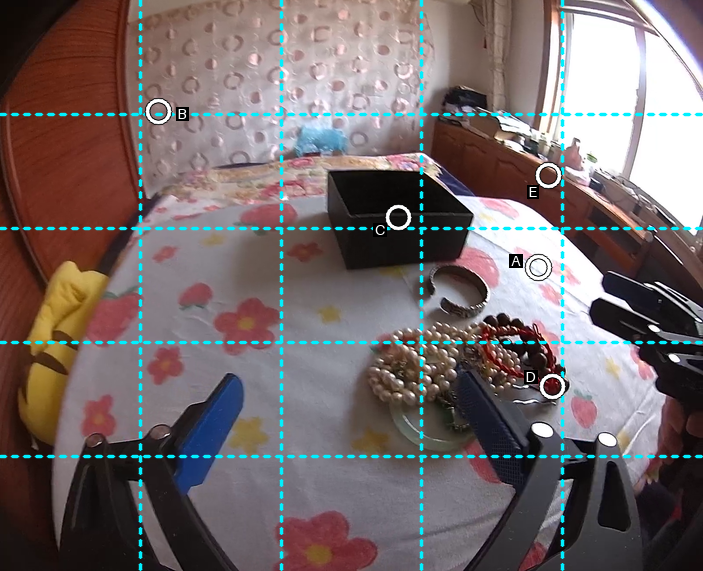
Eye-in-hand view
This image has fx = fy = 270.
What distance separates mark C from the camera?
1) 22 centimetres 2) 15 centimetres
1)
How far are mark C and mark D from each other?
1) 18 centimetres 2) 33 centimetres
1)
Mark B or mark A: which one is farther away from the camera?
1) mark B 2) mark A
1)
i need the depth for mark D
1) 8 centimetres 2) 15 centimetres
2)
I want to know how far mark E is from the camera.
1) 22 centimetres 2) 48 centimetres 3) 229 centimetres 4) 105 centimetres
4)
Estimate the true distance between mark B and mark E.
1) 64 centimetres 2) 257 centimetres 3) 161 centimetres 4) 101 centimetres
2)
